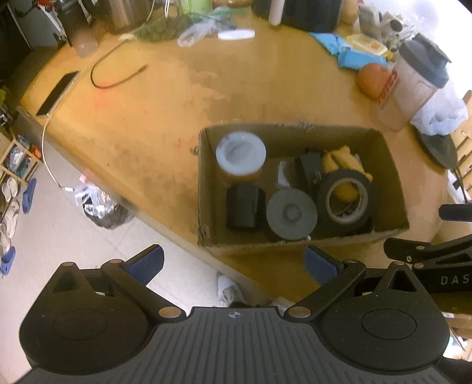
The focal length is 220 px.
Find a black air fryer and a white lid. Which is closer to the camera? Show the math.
Black air fryer: at (307, 15), depth ≈ 40.0 cm
White lid: at (239, 151), depth ≈ 23.5 cm
Comparison: 23.5 < 40.0
Answer: white lid
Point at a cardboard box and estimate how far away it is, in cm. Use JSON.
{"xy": [286, 141], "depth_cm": 26.0}
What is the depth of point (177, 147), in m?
0.31
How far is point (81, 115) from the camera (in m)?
0.35
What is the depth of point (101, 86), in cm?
38.2
